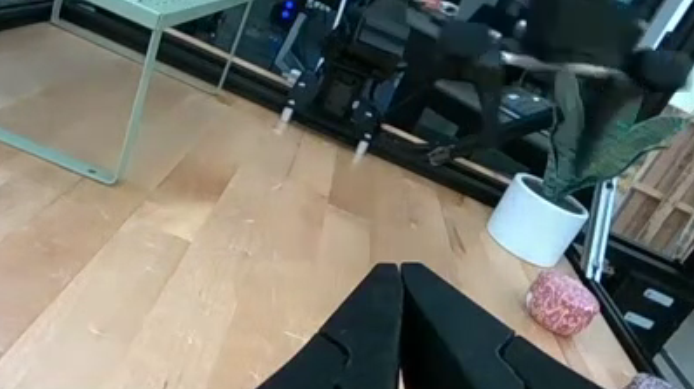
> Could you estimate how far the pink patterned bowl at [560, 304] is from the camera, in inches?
About 20.4 in.
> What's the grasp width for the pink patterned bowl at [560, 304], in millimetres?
About 58 mm.
